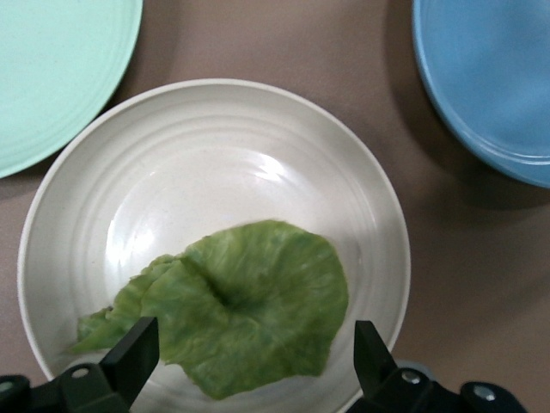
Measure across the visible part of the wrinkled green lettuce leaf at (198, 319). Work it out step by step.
Actual size ≈ 14.6 cm
Opposite edges: (73, 350), (345, 284)
Size in pixels = sqrt((345 - 73)^2 + (350 - 284)^2) = 280 px
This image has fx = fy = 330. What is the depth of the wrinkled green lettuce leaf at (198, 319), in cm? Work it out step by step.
Depth = focal length * actual size / size in pixels = 330 * 14.6 / 280 = 17.2 cm
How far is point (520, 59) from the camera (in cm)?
20.3
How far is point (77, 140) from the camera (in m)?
0.156
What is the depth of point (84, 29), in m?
0.174
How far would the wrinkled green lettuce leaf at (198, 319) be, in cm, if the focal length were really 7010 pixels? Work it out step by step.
Depth = focal length * actual size / size in pixels = 7010 * 14.6 / 280 = 365.5 cm
